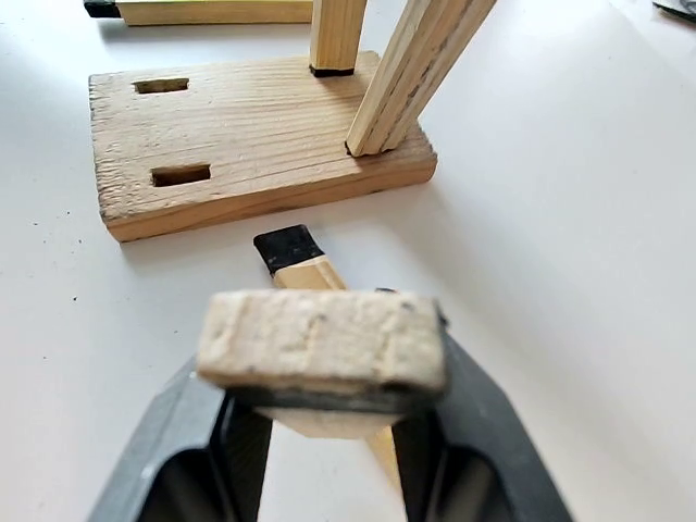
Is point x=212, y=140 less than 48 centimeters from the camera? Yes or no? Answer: Yes
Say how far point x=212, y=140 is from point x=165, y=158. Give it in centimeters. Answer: 3.2 centimeters
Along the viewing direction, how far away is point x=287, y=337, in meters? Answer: 0.057 meters
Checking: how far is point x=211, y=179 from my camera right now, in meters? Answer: 0.209 meters
